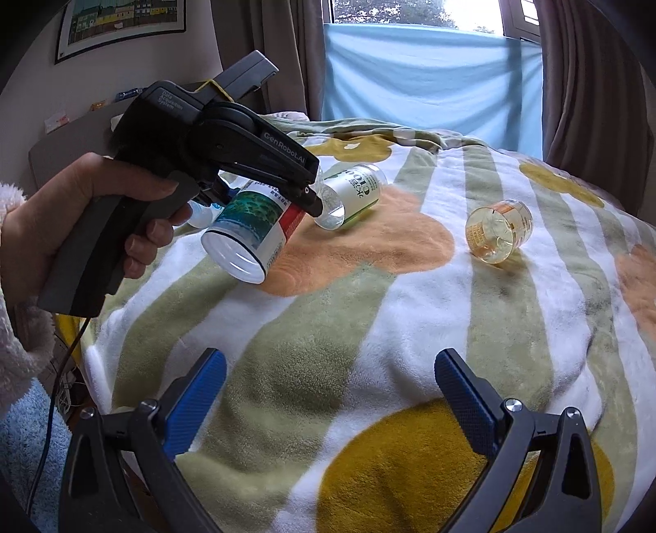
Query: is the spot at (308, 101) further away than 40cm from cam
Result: yes
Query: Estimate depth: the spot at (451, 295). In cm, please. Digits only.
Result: 18.9
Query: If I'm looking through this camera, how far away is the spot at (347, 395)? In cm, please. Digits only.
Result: 14.2
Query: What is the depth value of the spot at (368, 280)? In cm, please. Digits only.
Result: 21.7
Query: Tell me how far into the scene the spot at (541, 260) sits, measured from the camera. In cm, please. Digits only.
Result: 22.1
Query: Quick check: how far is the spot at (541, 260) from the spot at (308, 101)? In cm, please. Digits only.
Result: 117.1
